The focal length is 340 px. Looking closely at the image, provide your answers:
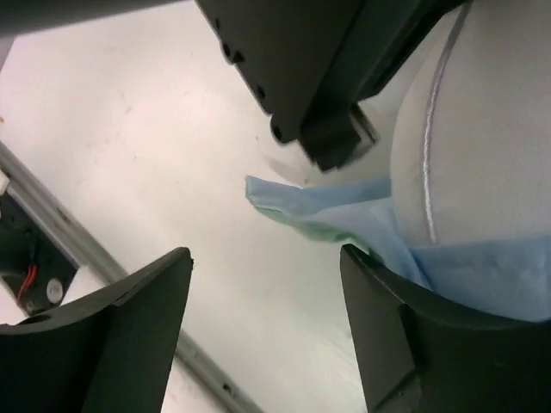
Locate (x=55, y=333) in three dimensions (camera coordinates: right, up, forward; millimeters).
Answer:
(-41, -23, 62)

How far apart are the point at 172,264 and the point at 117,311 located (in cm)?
4.3

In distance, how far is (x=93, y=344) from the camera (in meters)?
0.074

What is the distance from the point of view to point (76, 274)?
43.0cm

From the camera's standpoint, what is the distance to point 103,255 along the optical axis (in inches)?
16.29

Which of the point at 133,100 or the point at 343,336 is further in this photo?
the point at 133,100

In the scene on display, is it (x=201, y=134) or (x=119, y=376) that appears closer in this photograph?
(x=119, y=376)

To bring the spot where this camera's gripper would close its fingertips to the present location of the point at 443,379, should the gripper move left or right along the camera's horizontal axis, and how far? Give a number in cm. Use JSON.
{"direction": "right", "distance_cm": 3.6}

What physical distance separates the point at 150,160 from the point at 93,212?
0.356ft

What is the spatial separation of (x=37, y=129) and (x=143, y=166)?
0.216 meters

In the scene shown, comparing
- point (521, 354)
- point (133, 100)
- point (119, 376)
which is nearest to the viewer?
point (521, 354)

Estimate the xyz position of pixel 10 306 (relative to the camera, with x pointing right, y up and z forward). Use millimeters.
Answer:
(-378, -139, 478)

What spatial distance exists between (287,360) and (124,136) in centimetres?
31.7

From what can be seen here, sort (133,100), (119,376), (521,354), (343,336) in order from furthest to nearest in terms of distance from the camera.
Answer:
1. (133,100)
2. (343,336)
3. (119,376)
4. (521,354)

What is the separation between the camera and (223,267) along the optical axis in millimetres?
347

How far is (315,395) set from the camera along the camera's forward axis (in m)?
0.303

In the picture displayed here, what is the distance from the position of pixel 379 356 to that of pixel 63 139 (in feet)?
1.644

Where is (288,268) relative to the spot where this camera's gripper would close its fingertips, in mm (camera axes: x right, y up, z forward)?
(16, -36, 171)

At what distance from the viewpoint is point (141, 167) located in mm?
398

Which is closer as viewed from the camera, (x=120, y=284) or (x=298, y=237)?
(x=120, y=284)

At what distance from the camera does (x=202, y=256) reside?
0.358 metres

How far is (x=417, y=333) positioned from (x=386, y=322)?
20 millimetres

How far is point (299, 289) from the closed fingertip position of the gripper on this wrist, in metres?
0.176

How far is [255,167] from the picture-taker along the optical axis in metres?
0.339

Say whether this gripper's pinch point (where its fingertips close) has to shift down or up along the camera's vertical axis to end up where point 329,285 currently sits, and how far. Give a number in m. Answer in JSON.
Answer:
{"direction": "down", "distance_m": 0.049}

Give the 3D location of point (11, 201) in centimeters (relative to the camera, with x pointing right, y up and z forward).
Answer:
(-37.7, 1.0, 47.7)

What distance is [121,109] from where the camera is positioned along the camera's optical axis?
0.418 m
